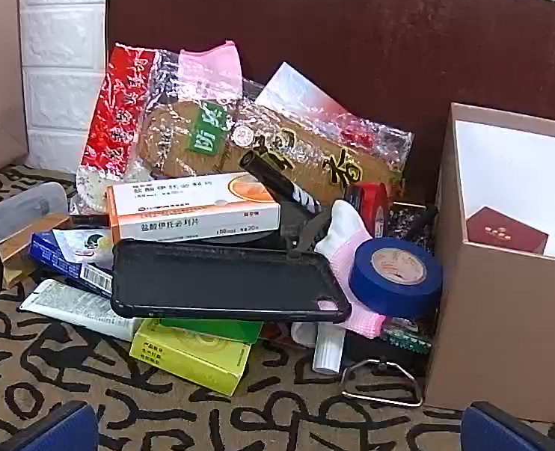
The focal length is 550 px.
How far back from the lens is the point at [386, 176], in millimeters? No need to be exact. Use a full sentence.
The distance between the lens and the point at [386, 176] is 488 millimetres.
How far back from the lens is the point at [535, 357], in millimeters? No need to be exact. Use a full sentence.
The distance between the lens and the point at [535, 357] is 292 millimetres.
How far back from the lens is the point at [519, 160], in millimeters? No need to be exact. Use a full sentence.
The distance between the lens and the point at [519, 160] is 499 millimetres.
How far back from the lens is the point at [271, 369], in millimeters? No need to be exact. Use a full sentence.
The distance between the lens and the point at [271, 369] is 347 millimetres.
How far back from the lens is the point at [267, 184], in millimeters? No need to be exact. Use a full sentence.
The distance between the lens and the point at [267, 184] is 422 millimetres.
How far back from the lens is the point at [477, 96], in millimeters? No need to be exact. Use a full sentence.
The distance between the lens and the point at [477, 96] is 499 millimetres.
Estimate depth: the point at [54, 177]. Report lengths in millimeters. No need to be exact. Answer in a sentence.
The distance between the camera and the point at [54, 177] comes out to 610 millimetres.
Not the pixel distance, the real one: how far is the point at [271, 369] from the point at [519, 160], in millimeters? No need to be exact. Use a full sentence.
In the real scene, the point at [271, 369] and the point at [519, 160] are separated by 320 millimetres, point to point.
